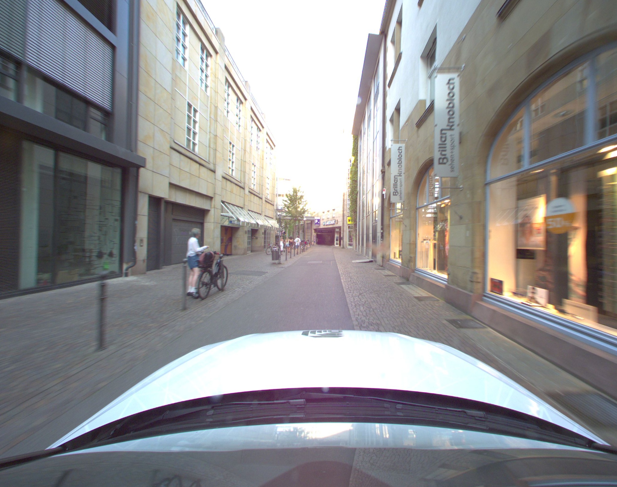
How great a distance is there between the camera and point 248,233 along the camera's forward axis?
2177 centimetres

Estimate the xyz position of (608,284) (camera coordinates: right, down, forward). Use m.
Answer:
(3.35, 0.45, 2.66)

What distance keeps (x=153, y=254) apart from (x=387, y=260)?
10655 millimetres

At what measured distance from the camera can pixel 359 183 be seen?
24818mm

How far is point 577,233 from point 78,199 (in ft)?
44.0

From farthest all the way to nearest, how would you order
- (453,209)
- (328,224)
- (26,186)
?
(328,224)
(26,186)
(453,209)

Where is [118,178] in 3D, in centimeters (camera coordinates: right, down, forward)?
(-664, -225, 898)

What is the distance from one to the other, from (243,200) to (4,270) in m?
15.6

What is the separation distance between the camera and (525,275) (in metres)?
4.55

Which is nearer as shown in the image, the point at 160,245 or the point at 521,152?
the point at 521,152

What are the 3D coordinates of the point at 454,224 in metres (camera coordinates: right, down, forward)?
(3.22, -0.42, 5.33)

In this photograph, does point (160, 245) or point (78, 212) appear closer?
point (78, 212)

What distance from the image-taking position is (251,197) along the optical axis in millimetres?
22629

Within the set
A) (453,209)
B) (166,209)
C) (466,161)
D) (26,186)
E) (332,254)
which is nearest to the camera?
(466,161)

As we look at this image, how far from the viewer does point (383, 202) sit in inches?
515

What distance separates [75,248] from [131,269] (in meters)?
1.96

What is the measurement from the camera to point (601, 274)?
9.07 feet

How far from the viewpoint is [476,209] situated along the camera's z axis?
4620 millimetres

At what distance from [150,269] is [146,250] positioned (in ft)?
3.27

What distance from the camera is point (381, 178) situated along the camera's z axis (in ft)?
43.1

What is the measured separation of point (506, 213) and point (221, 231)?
17594mm

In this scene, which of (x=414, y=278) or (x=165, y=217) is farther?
(x=165, y=217)

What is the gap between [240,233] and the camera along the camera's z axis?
20965 mm
